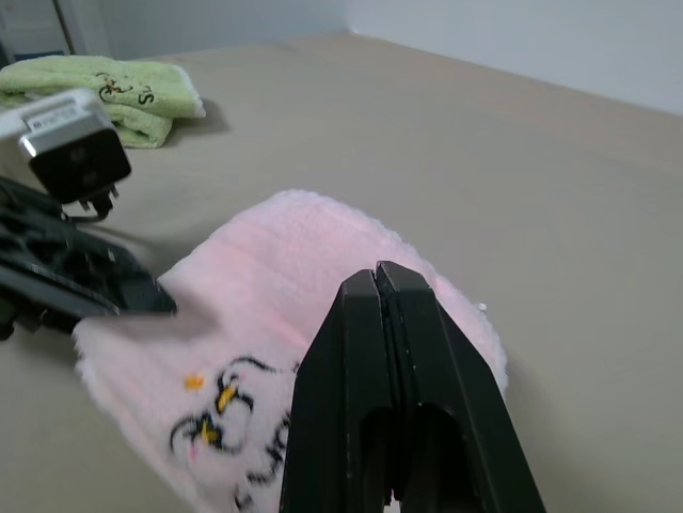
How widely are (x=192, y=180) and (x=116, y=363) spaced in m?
0.232

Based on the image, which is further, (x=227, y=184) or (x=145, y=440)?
(x=227, y=184)

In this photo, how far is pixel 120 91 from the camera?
0.392 m

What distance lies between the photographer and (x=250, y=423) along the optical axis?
0.130 m

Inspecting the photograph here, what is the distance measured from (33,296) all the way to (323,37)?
2.732ft

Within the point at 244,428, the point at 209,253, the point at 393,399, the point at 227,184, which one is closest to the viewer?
the point at 393,399

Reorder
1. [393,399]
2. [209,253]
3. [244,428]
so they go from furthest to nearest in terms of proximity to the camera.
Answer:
[209,253] > [244,428] > [393,399]

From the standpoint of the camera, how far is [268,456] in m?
0.124

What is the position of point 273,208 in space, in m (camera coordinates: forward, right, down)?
(0.190, -0.029, -0.020)

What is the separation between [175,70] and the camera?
0.481 m

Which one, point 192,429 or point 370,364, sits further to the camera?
point 192,429

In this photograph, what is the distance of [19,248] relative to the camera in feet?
0.477

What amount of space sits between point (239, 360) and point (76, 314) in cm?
6.1

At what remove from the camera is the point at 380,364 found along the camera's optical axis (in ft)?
0.207

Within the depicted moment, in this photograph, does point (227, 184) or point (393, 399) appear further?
point (227, 184)

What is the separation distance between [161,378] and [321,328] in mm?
97

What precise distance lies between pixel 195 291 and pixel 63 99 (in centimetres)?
10.9

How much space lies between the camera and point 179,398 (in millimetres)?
140

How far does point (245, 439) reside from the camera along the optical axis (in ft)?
0.418

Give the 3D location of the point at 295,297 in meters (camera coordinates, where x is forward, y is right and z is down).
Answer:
(0.157, -0.016, 0.016)

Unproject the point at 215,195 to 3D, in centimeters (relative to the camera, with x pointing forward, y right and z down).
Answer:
(32.7, -9.6, -4.5)

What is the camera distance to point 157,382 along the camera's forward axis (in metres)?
0.144
